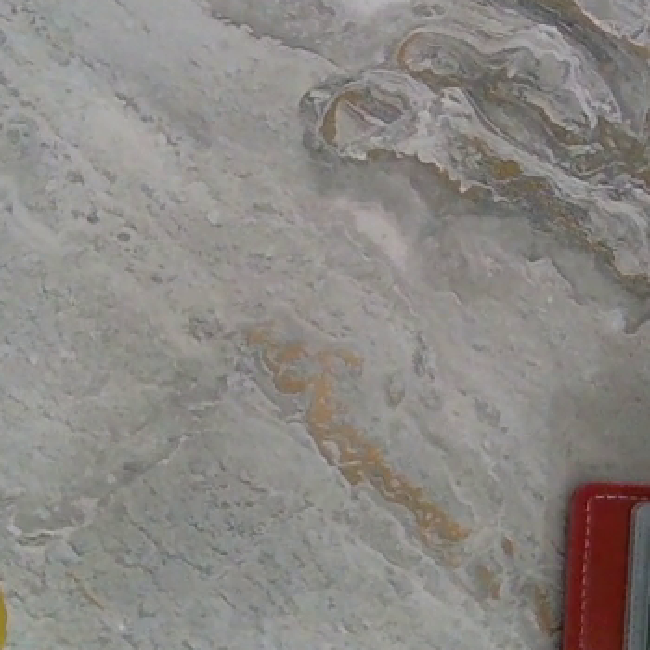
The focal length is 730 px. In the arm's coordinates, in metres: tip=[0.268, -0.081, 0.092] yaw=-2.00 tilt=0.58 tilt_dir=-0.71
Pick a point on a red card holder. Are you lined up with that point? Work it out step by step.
Red card holder: pixel (602, 506)
Going straight down, the gripper lands at: (304, 514)
Error right in the picture ≈ 0.072 m
Error up in the picture ≈ 0.001 m
Picture right, in the arm's axes = (cos(yaw), sin(yaw)) = (cos(-2.00), sin(-2.00)) = (-0.416, -0.909)
Picture up, in the arm's axes = (-sin(yaw), cos(yaw)) = (0.909, -0.416)
Move = error right × picture right + error up × picture up = 0.072 × (-0.416, -0.909) + 0.001 × (0.909, -0.416) = (-0.029, -0.066) m
New position = tip + move = (0.268, -0.081) + (-0.029, -0.066) = (0.239, -0.147) m
Length of the move = √((-0.029)² + (-0.066)²) = 0.072 m
Lined up (within 0.02 m)? 0.072 ≥ 0.02, so no
